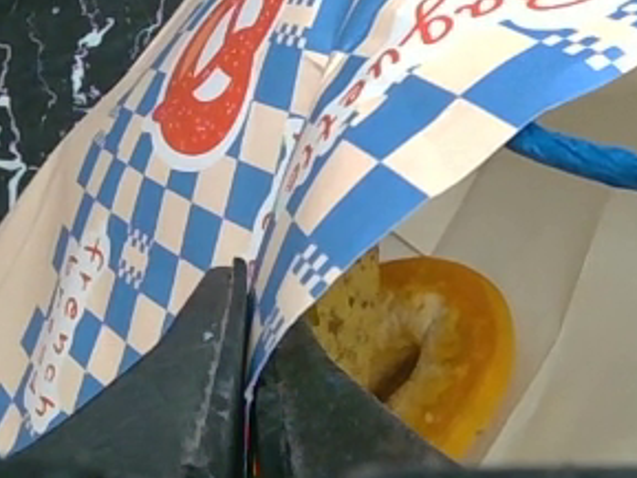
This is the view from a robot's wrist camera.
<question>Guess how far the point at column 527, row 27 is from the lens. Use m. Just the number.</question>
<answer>0.120</answer>
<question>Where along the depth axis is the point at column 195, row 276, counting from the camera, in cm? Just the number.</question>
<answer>15.3</answer>
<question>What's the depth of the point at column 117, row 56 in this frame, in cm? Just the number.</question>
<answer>48.6</answer>
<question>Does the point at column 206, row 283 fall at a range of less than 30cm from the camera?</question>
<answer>yes</answer>
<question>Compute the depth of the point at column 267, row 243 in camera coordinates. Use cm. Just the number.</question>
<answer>12.8</answer>
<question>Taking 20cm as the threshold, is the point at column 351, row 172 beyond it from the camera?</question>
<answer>no</answer>
